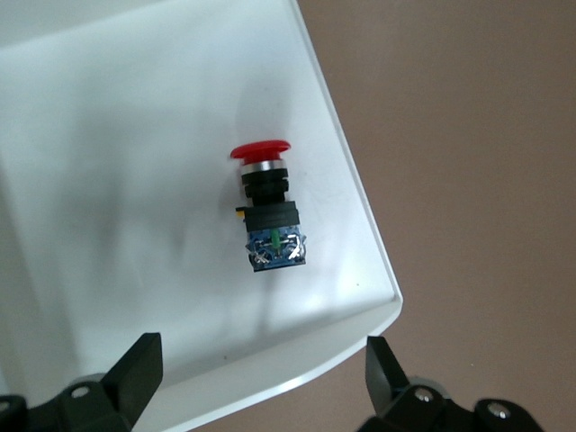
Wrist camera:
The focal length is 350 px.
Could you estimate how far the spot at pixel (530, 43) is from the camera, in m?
It's roughly 0.378 m from the lens.
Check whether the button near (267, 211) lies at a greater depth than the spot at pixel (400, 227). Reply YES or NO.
NO
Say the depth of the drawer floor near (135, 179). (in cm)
Maybe 24.9 cm.
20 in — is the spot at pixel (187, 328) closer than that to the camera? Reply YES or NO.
YES
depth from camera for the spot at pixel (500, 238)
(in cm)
37.4 cm or so.
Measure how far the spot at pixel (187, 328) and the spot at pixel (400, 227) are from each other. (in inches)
It's about 9.3 in.
